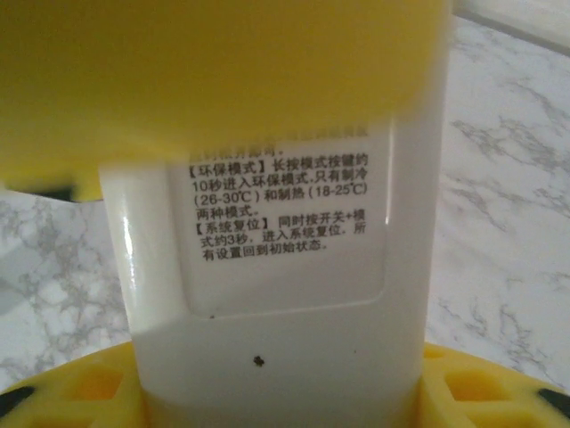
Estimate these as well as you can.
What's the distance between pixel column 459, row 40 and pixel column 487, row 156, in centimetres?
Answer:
roughly 18.4cm
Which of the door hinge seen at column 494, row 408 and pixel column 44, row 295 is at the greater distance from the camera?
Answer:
I can't see the door hinge here.
